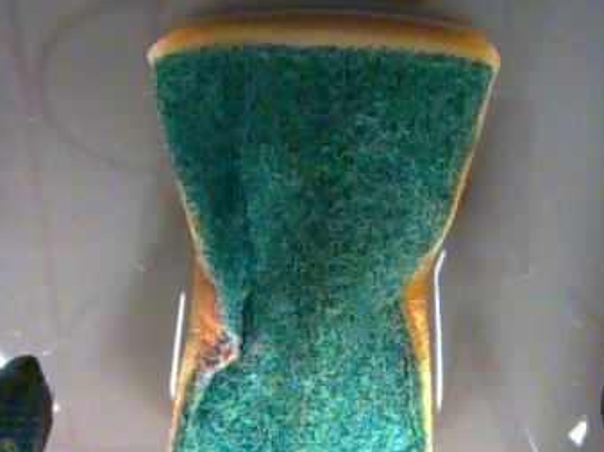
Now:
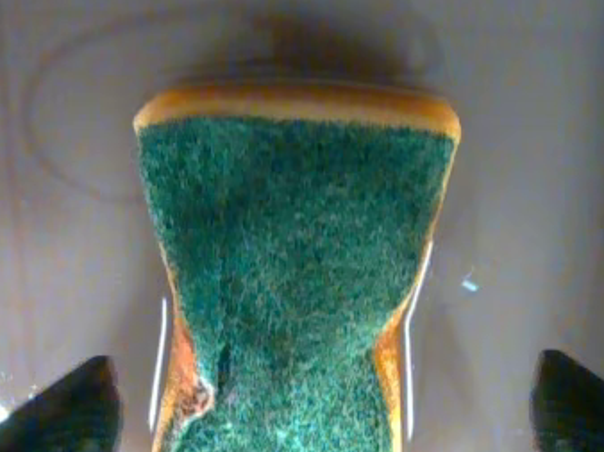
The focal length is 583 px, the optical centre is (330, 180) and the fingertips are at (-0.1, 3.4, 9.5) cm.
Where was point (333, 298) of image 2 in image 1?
[363, 239]
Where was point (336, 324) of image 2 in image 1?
[366, 267]
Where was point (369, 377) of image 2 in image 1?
[398, 327]
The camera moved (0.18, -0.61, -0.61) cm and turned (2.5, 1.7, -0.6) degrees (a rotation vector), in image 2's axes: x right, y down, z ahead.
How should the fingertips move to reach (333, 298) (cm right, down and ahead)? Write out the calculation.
In image 1: (363, 239)
Lens distortion: small
With the camera's turn undone = (363, 239) rotated by (-2.5, -1.7, 0.6) degrees = (345, 265)
Shift in y = 265 − 298 = -33 px
Pixels from centre = 265 − 180 = 85 px
Depth = (focal length × move down − pixels from centre × move ahead) / shift = (583 × (-0.61) − 85 × (-0.61)) / (-33) = (-355.63 − (-51.85)) / (-33) = -303.78 / (-33) = 9.2 cm
Right of the camera = (x − centre x) × depth / focal length = (333 − 330) × 9.2 / 583 = 0.0 cm
Down from the camera = (y − centre y) × depth / focal length = (298 − 180) × 9.2 / 583 = 1.9 cm
From the fingertips = (right, down, depth) − fingertips = (0.0, 1.9, 9.2) − (-0.1, 3.4, 9.5) = (0.1, -1.5, -0.3) cm
Between the fingers? maybe
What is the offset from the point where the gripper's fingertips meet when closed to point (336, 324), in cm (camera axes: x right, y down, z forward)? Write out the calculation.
In image 1: (366, 267)
Lens distortion: small
With the camera's turn undone = (366, 267) rotated by (-2.5, -1.7, 0.6) degrees = (348, 293)
Shift in y = 293 − 324 = -31 px
Pixels from centre = 293 − 180 = 113 px
Depth = (focal length × move down − pixels from centre × move ahead) / shift = (583 × (-0.61) − 113 × (-0.61)) / (-31) = (-355.63 − (-68.93)) / (-31) = -286.7 / (-31) = 9.2 cm
Right of the camera = (x − centre x) × depth / focal length = (336 − 330) × 9.2 / 583 = 0.1 cm
Down from the camera = (y − centre y) × depth / focal length = (324 − 180) × 9.2 / 583 = 2.3 cm
From the fingertips = (right, down, depth) − fingertips = (0.1, 2.3, 9.2) − (-0.1, 3.4, 9.5) = (0.2, -1.1, -0.3) cm
Between the fingers? maybe
